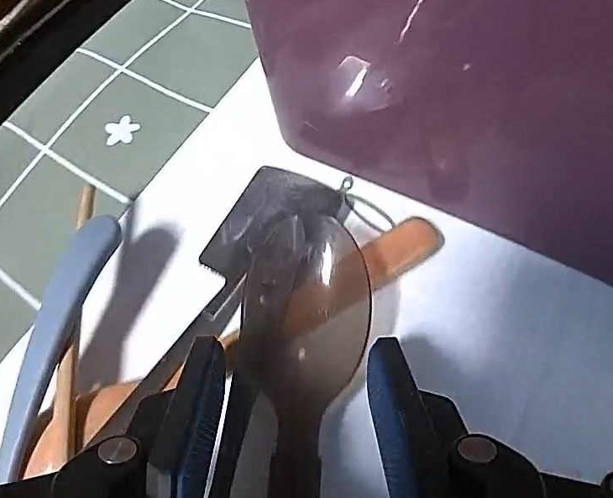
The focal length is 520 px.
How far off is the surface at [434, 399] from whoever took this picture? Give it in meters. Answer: I'd say 0.096 m.
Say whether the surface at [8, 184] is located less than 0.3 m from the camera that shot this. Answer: Yes
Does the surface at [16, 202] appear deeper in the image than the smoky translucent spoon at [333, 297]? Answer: Yes
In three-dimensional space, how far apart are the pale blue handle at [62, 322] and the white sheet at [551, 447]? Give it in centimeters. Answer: I'd say 13.4 cm.
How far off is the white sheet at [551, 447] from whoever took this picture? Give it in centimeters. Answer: Approximately 11.8 cm.
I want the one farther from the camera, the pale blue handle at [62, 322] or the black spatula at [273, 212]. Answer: The black spatula sits farther back.
